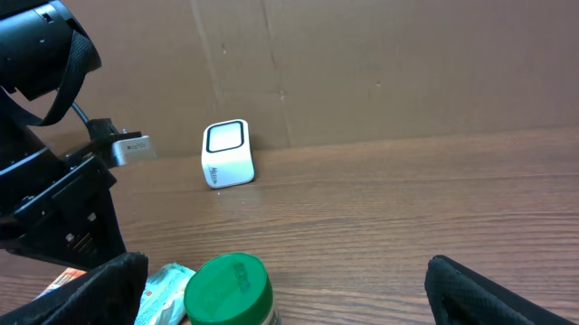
Q: Could you check if point (392,257) is closer to the camera than 500 mm? Answer yes or no.
A: yes
Q: Could you check if point (189,197) is closer to the camera than 760 mm? Answer yes or no.
A: yes
Q: Could you check if point (308,264) is closer to the camera than 400 mm? Answer yes or no.
A: yes
